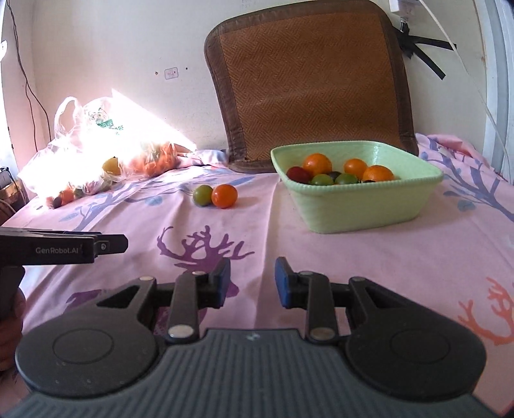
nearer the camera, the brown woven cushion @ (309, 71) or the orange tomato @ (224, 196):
the orange tomato
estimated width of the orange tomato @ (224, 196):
1.2 inches
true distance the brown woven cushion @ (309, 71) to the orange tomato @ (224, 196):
11.6 inches
